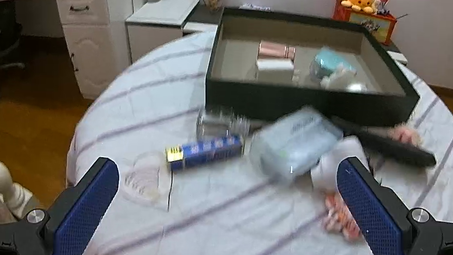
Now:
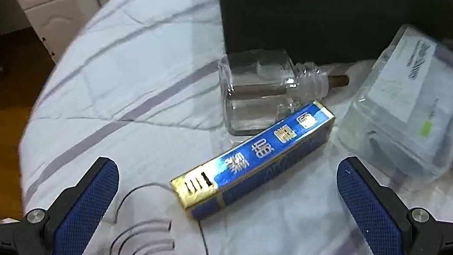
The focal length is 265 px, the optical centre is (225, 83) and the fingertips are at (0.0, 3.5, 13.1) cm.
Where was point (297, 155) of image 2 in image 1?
[223, 155]
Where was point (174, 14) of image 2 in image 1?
[186, 75]
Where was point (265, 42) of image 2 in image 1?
[226, 102]
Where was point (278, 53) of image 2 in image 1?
[229, 108]
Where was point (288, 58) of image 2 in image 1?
[233, 111]
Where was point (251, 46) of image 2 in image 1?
[220, 103]
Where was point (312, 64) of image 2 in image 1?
[245, 118]
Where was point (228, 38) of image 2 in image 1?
[207, 98]
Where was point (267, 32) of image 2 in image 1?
[226, 98]
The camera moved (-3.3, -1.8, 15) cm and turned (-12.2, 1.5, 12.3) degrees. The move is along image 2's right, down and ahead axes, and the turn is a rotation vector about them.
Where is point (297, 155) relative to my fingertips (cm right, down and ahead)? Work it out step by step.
In image 1: (223, 155)
Lens distortion: small
Corrected for the turn = (223, 155) rotated by (12.2, -1.5, -12.3) degrees = (225, 97)
Parallax in x = 225 - 297 = -72 px
Pixels from centre = 225 - 225 = 0 px
Depth = (focal length × move right - pixels from centre × move ahead) / parallax = (265 × (-3.3) - 0 × 15) / (-72) = (-874.5 - 0) / (-72) = -874.5 / (-72) = 12.1 cm
Right of the camera ≈ 3.5 cm
Down from the camera ≈ 3.5 cm
Offset = (right, down, depth) - fingertips = (3.5, 3.5, 12.1) - (0.0, 3.5, 13.1) = (3.5, 0.0, -1.0) cm
Between the fingers? maybe
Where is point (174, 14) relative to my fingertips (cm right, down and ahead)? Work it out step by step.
In image 1: (186, 75)
Lens distortion: too large to triangulate
Depth ≈ 21.4 cm
Right of the camera ≈ -4.3 cm
Down from the camera ≈ -5.8 cm
Offset = (right, down, depth) - fingertips = (-4.3, -5.8, 21.4) - (0.0, 3.5, 13.1) = (-4.3, -9.3, 8.3) cm
Between the fingers? no
